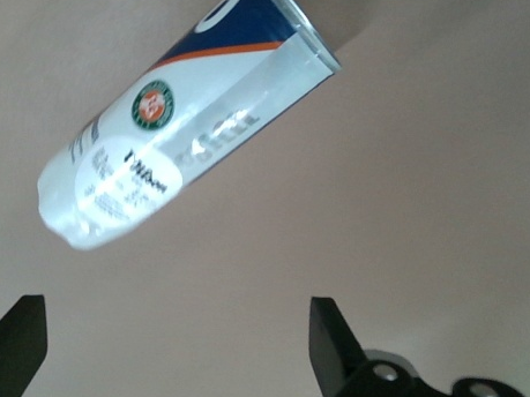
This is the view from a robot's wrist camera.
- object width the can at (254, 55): 2.7 inches
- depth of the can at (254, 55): 9.3 inches
